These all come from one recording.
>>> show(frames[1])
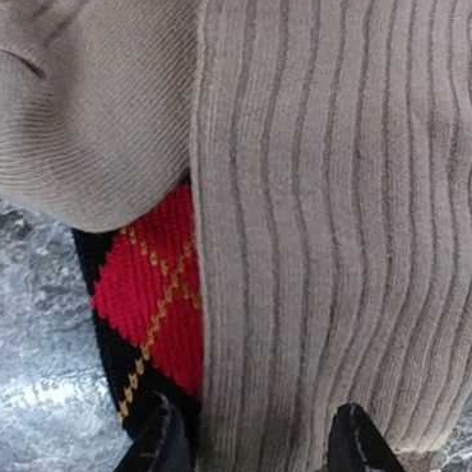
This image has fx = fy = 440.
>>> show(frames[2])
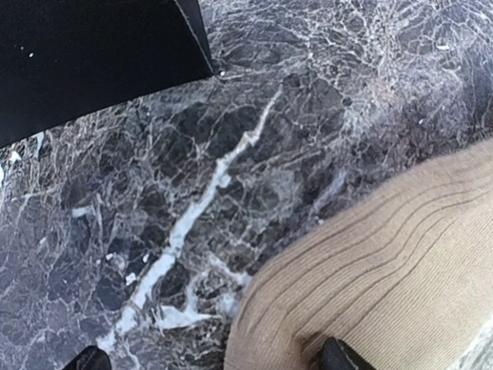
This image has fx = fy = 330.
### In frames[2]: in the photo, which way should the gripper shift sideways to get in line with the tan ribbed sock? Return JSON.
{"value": "right"}

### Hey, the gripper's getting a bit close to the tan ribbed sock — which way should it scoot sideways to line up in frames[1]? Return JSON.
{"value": "right"}

